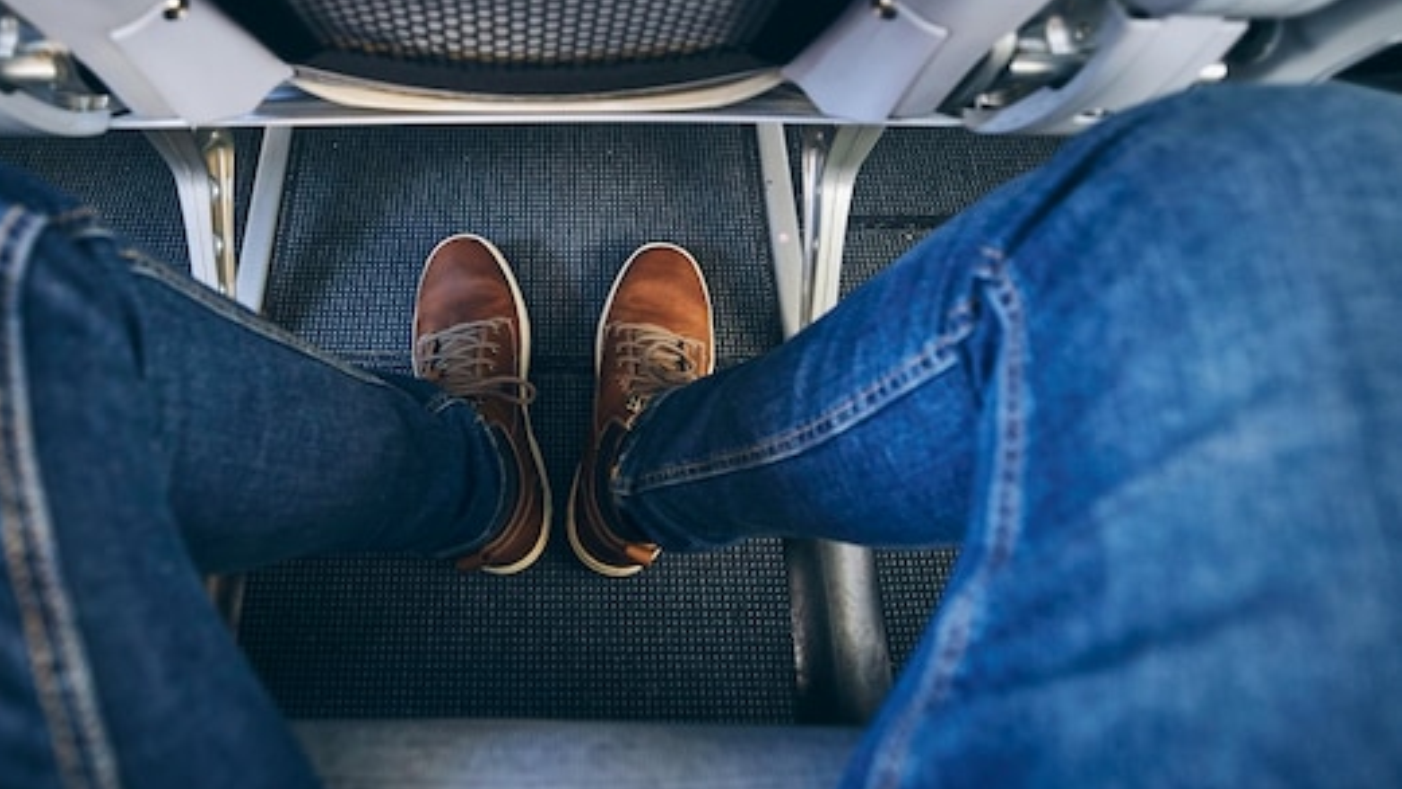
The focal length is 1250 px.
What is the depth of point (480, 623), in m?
1.014
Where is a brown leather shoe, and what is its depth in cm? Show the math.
Pixel: (485, 378)
Edge pixels: (453, 238), (528, 566)
Apparent size = sqrt((528 - 453)^2 + (566 - 238)^2) = 336 px
True size: about 28.5 cm
Distance = focal length * true size / apparent size = 1250 * 28.5 / 336 = 106.0 cm
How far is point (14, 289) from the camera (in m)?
0.538
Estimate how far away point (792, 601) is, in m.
1.015
